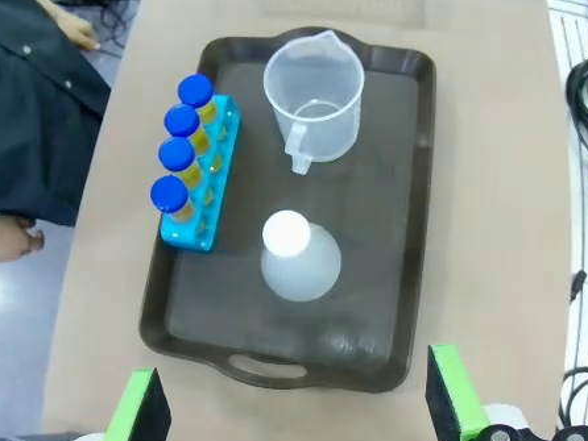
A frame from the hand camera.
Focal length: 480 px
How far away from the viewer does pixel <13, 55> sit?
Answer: 546 mm
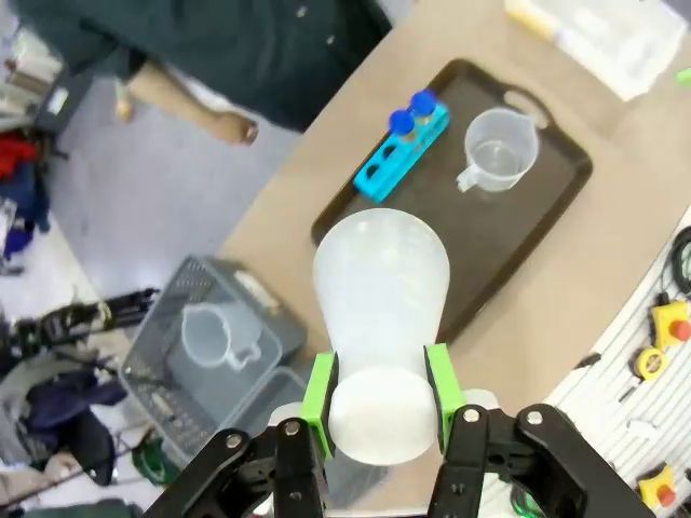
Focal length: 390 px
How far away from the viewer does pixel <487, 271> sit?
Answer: 576 mm
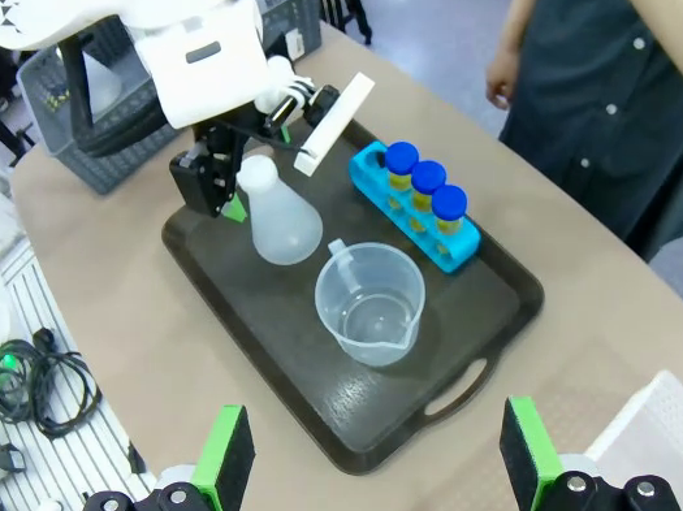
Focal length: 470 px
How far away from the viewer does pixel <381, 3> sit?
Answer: 2118 mm
